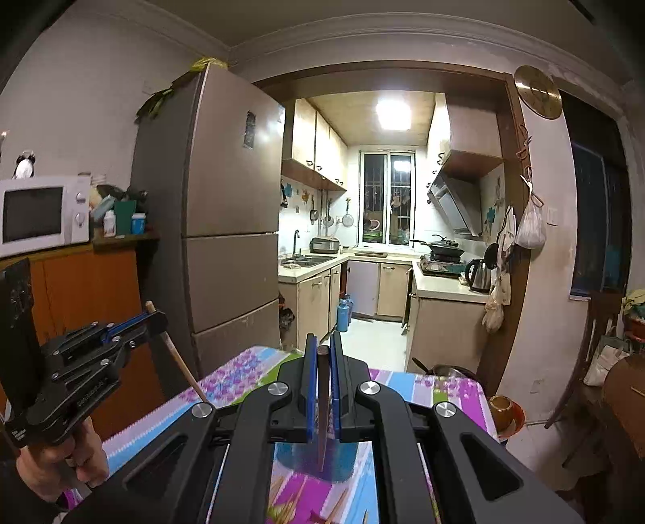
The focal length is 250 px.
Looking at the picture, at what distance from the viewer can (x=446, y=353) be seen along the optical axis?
1.42 m

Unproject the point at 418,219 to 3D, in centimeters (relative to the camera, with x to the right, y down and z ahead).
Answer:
(131.8, -73.9, 313.0)

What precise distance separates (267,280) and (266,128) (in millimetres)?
738

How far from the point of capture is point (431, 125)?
6.617ft

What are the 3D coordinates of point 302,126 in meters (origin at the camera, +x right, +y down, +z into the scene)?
(-0.153, -1.246, 1.824)

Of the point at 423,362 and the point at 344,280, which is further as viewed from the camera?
the point at 344,280

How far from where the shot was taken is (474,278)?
141.6 cm

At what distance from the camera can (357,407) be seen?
0.249ft

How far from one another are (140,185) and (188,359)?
0.82 metres

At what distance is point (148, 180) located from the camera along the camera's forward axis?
33.02 inches

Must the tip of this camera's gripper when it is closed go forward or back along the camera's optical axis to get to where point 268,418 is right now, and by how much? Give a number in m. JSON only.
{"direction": "back", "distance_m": 0.063}

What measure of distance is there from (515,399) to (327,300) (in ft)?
5.92

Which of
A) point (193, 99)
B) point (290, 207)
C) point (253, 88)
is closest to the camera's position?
point (193, 99)

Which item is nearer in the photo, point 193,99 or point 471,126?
point 193,99

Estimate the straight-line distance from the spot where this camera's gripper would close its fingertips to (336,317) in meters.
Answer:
2.63

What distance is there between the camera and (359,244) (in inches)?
136.30

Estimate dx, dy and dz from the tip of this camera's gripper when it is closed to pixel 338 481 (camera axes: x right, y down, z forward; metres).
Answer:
(0.030, 0.323, 0.191)

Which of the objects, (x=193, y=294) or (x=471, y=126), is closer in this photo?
(x=193, y=294)

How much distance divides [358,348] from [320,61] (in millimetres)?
2382

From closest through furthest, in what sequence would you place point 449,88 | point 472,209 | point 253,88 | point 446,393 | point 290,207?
point 446,393
point 253,88
point 449,88
point 472,209
point 290,207

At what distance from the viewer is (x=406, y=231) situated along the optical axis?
328.5cm

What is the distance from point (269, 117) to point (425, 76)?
3.031ft

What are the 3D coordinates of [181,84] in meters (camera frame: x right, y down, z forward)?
(-0.593, -0.808, 0.694)

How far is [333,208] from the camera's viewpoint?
3.39 m

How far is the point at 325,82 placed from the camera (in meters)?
1.20

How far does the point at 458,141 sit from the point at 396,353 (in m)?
1.84

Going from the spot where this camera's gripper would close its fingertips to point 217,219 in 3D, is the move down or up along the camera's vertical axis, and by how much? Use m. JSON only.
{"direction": "up", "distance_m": 0.242}
